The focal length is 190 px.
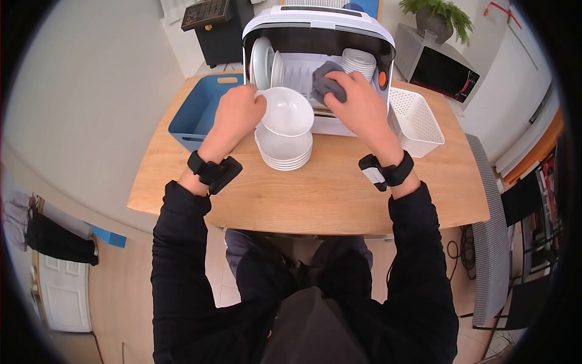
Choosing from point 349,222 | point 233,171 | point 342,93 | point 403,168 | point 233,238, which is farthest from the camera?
point 233,238

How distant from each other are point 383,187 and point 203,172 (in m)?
0.304

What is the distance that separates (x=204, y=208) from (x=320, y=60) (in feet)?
1.794

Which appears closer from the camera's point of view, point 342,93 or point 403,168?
point 403,168

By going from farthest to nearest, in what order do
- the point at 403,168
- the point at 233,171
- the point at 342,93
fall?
the point at 233,171 > the point at 342,93 > the point at 403,168

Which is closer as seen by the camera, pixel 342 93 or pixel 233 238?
pixel 342 93

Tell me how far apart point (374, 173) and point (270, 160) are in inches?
8.35

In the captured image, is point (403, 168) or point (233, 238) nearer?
point (403, 168)

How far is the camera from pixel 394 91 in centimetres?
44.1

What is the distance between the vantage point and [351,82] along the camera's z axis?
244 millimetres

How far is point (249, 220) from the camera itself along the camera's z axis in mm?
392

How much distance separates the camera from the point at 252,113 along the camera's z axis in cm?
27.0

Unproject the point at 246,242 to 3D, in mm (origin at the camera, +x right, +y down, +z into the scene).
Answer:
(-142, 245, 664)

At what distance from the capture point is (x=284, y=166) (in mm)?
400

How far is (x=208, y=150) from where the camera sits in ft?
0.815

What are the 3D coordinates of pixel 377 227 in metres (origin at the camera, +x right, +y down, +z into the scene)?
(0.207, 0.111, 0.368)

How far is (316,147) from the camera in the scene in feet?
1.532

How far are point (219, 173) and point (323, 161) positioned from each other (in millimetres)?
258

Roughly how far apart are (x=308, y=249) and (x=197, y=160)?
95.7 centimetres

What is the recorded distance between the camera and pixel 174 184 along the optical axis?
25.0 centimetres

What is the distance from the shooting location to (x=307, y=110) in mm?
344

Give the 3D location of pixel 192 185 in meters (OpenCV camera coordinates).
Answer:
(-0.132, 0.012, 0.246)

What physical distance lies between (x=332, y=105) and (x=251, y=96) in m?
0.129
